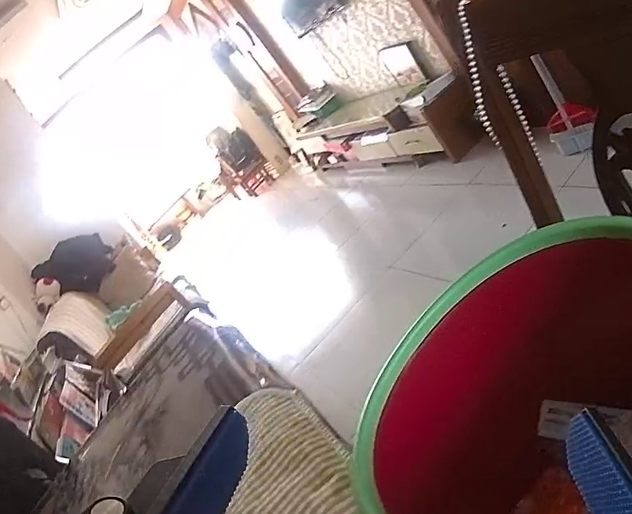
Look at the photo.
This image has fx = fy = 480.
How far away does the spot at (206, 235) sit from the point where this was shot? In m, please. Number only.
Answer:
5.19
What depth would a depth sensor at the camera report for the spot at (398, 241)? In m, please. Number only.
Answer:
2.32
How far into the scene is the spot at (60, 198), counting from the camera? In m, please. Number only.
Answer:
3.61
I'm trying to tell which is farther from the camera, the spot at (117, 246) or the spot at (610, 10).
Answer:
spot at (117, 246)
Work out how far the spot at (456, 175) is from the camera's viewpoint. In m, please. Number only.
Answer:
2.44
